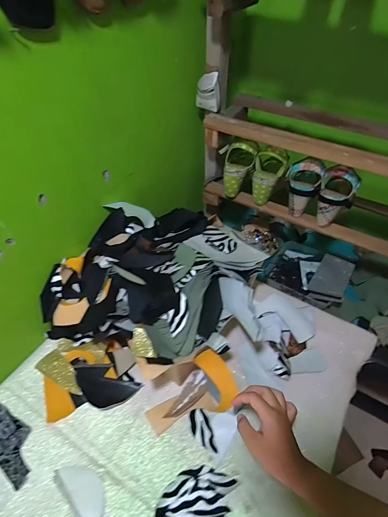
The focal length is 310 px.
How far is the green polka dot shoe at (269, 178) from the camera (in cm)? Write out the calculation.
Edges: (275, 147), (261, 206)
Real size across the line of sight ≈ 15.5 cm
Apparent size = √((275 − 261)² + (206 − 147)²) = 61 px
Distance = focal length × real size / apparent size = 310 × 15.5 / 61 = 78.8 cm
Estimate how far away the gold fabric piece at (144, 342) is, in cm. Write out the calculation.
Edges: (136, 327), (146, 358)
Real size across the line of sight ≈ 5.6 cm
Apparent size = √((146 − 136)² + (358 − 327)²) = 33 px
Distance = focal length × real size / apparent size = 310 × 5.6 / 33 = 52.6 cm
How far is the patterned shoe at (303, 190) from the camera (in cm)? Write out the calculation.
Edges: (312, 157), (293, 216)
Real size across the line of sight ≈ 15.5 cm
Apparent size = √((312 − 293)² + (216 − 157)²) = 62 px
Distance = focal length × real size / apparent size = 310 × 15.5 / 62 = 77.5 cm
